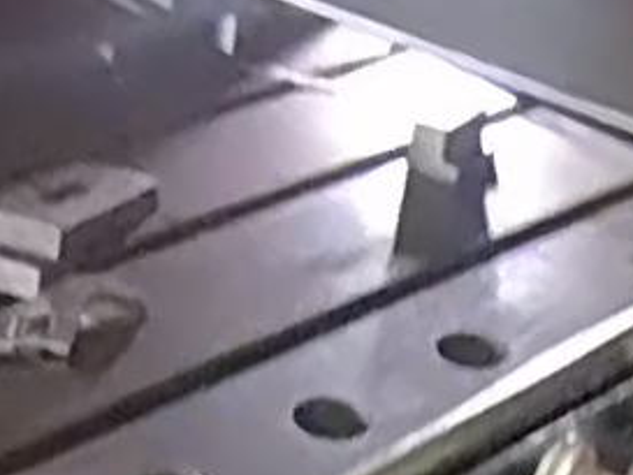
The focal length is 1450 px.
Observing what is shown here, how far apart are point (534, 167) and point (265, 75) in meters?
0.353

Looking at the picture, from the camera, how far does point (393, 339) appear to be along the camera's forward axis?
1.246 meters

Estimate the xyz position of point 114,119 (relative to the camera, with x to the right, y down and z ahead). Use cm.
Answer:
(-18.7, -11.0, 134.6)

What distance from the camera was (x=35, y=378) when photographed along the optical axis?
3.819ft

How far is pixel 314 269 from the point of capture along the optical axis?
1.389 metres

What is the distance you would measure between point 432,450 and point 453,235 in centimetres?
45.6

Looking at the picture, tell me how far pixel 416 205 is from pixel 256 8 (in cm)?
33.6

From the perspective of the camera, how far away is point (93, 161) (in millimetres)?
1347

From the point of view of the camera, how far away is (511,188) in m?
1.526

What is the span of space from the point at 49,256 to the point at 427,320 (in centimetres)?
34.2

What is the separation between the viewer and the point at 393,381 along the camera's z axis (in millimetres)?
1209

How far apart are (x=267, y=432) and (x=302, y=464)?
0.127 feet

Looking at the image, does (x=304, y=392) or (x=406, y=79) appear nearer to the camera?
(x=304, y=392)

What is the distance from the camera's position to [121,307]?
1.219 meters

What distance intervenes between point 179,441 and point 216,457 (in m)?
0.035

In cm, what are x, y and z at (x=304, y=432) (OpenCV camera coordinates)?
(-0.9, 15.6, 116.0)

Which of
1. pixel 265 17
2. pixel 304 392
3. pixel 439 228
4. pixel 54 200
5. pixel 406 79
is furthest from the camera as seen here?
pixel 406 79

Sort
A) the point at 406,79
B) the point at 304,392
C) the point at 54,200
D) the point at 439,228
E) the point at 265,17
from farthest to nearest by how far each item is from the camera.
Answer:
the point at 406,79, the point at 265,17, the point at 439,228, the point at 54,200, the point at 304,392

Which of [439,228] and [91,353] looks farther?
[439,228]

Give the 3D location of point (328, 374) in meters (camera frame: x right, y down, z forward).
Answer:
(0.009, 0.111, 1.180)

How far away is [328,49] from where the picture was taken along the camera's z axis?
179.2cm

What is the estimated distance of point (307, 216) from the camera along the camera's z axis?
4.638ft

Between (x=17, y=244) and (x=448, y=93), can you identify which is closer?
(x=17, y=244)
